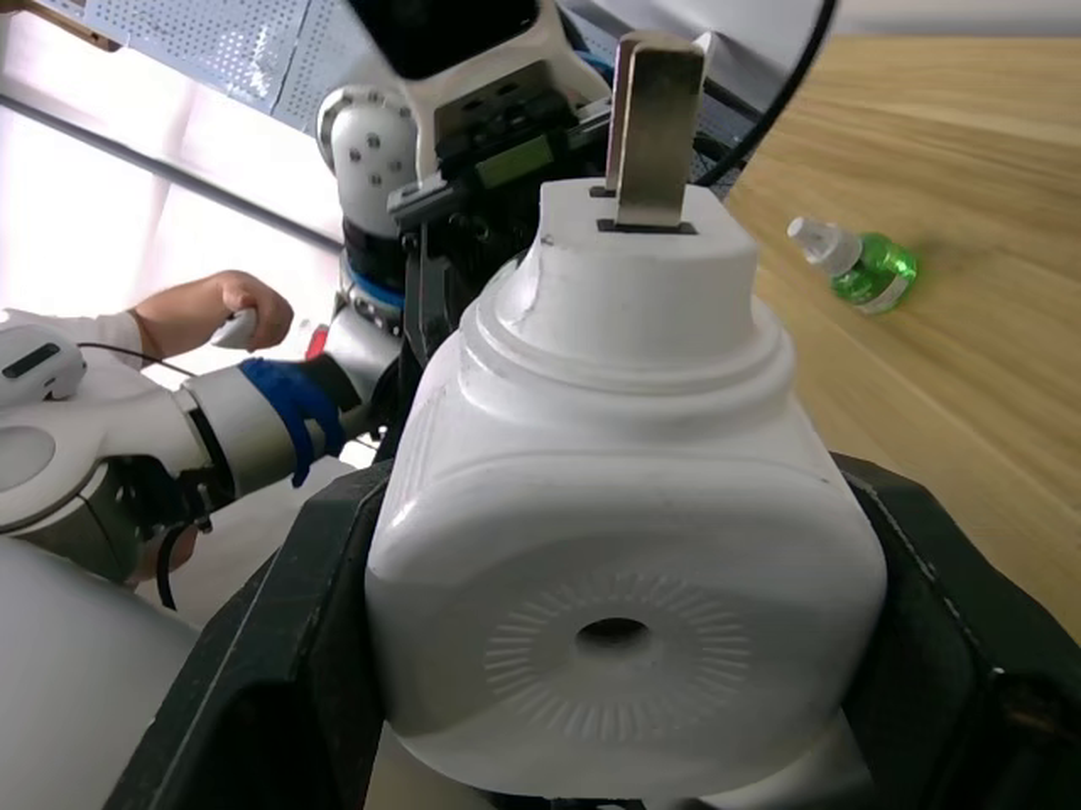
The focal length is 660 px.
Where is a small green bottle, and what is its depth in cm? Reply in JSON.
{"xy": [872, 270], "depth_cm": 39.8}
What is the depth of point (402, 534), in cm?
6.4
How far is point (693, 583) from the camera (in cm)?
6.7
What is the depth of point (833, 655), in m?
0.072
